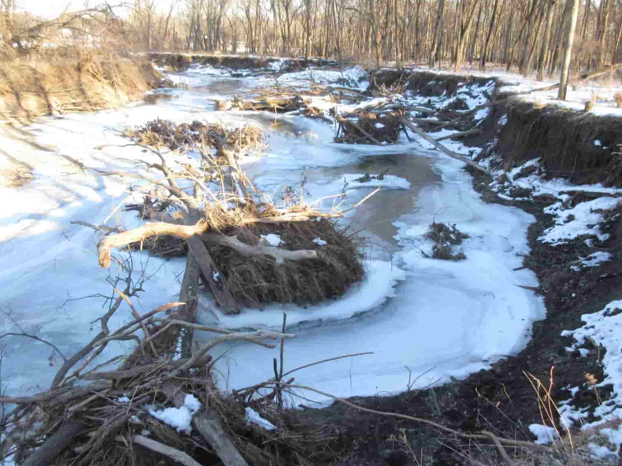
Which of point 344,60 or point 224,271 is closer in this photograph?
point 224,271

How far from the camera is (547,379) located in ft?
15.9

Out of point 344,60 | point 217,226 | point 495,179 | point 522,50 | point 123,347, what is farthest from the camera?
point 344,60

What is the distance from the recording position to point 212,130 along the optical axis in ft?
52.0

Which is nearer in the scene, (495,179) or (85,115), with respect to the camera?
(495,179)

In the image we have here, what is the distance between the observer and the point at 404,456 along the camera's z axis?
4044 millimetres

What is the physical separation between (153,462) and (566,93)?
1243cm

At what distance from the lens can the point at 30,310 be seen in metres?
6.46

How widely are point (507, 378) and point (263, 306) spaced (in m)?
3.06

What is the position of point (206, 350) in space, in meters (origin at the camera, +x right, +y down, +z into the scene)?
(-0.71, 0.79, 3.53)

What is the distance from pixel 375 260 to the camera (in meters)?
8.04

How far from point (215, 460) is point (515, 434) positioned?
7.28ft

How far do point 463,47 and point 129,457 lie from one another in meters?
30.8

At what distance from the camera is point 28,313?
20.9 feet

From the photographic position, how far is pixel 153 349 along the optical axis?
3.88 m

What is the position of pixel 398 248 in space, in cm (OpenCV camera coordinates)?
(146, 26, 855)

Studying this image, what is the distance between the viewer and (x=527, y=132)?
38.7 ft

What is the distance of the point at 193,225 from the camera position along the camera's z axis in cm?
680

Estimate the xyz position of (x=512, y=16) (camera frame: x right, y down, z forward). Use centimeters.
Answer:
(1122, -1202, 2887)

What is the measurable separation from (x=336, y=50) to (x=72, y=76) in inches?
1268

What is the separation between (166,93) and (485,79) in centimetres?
1756

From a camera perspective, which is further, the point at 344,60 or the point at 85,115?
the point at 344,60

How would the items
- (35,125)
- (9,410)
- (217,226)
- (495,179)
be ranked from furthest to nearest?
(35,125)
(495,179)
(217,226)
(9,410)
